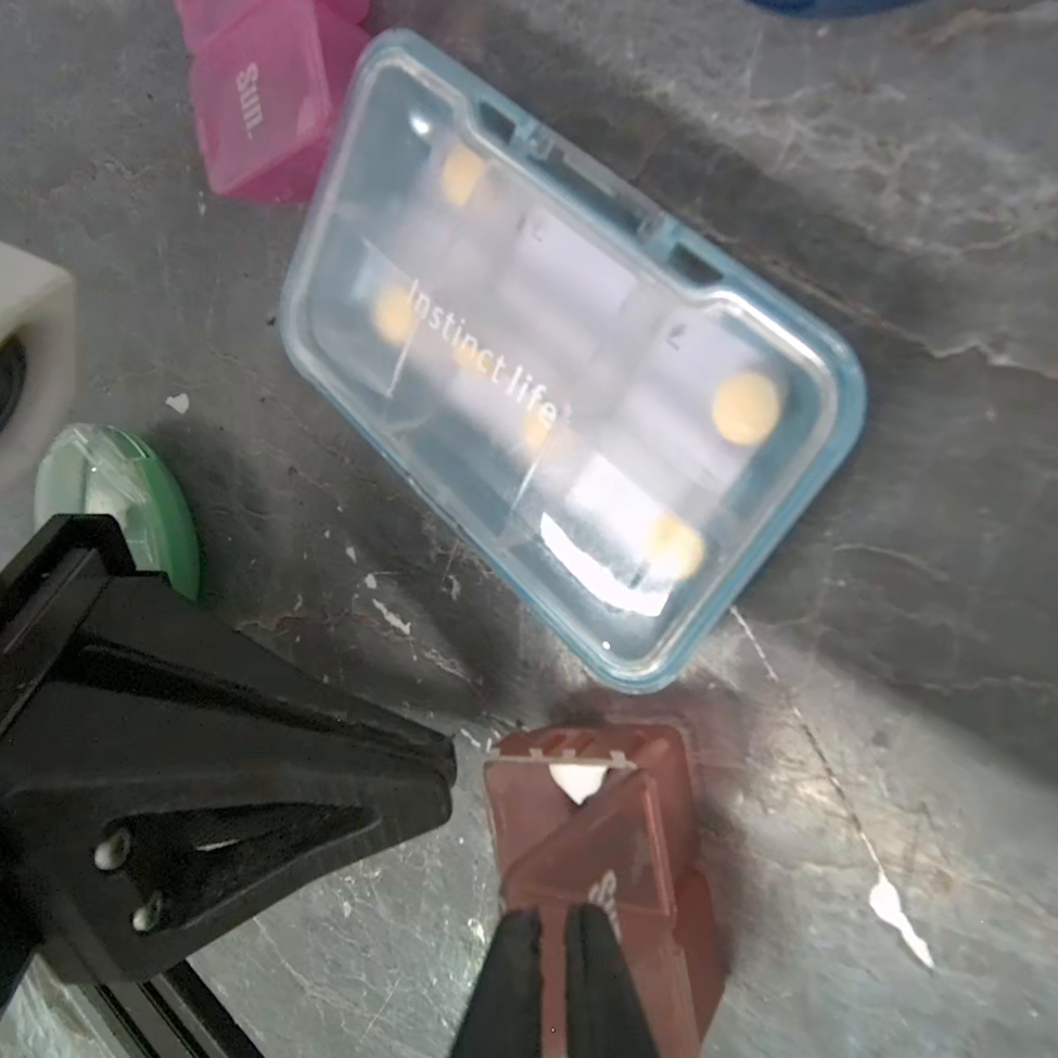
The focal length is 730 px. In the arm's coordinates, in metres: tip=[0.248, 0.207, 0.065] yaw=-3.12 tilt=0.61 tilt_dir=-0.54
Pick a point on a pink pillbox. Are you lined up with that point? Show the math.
Pink pillbox: at (264, 46)
Where the gripper would land if lowered straight down: (685, 787)
Offset right in the image ≈ -0.092 m
Offset up in the image ≈ 0.133 m
Image right, in the arm's axes = (cos(yaw), sin(yaw)) = (cos(-3.12), sin(-3.12)) = (-1.000, -0.022)
Image up, in the arm's axes = (-sin(yaw), cos(yaw)) = (0.022, -1.000)
Move = offset right * image right + offset up * image up = -0.092 * (-1.000, -0.022) + 0.133 * (0.022, -1.000) = (0.095, -0.131) m
Goal = tip + move = (0.248, 0.207) + (0.095, -0.131) = (0.343, 0.076) m
Distance to move = sqrt(0.095^2 + (-0.131)^2) = 0.162 m
Lined up (within 0.02 m)? 0.162 >= 0.02, so no
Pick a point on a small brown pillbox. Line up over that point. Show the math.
Small brown pillbox: at (600, 825)
Where the gripper would land if lowered straight down: (685, 787)
Offset right in the image ≈ -0.013 m
Offset up in the image ≈ -0.007 m
Image right, in the arm's axes = (cos(yaw), sin(yaw)) = (cos(-3.12), sin(-3.12)) = (-1.000, -0.022)
Image up, in the arm's axes = (-sin(yaw), cos(yaw)) = (0.022, -1.000)
Move = offset right * image right + offset up * image up = -0.013 * (-1.000, -0.022) + (-0.007) * (0.022, -1.000) = (0.013, 0.007) m
Goal = tip + move = (0.248, 0.207) + (0.013, 0.007) = (0.261, 0.214) m
Distance to move = sqrt(0.013^2 + 0.007^2) = 0.015 m
Already lined up (within 0.02 m)? 0.015 < 0.02, so yes
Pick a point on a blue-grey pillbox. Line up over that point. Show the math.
Blue-grey pillbox: at (568, 407)
Where the gripper would land if lowered straight down: (685, 787)
Offset right in the image ≈ -0.028 m
Offset up in the image ≈ 0.065 m
Image right, in the arm's axes = (cos(yaw), sin(yaw)) = (cos(-3.12), sin(-3.12)) = (-1.000, -0.022)
Image up, in the arm's axes = (-sin(yaw), cos(yaw)) = (0.022, -1.000)
Move = offset right * image right + offset up * image up = -0.028 * (-1.000, -0.022) + 0.065 * (0.022, -1.000) = (0.029, -0.064) m
Goal = tip + move = (0.248, 0.207) + (0.029, -0.064) = (0.277, 0.143) m
Distance to move = sqrt(0.029^2 + (-0.064)^2) = 0.070 m
Already lined up (within 0.02 m)? 0.070 >= 0.02, so no
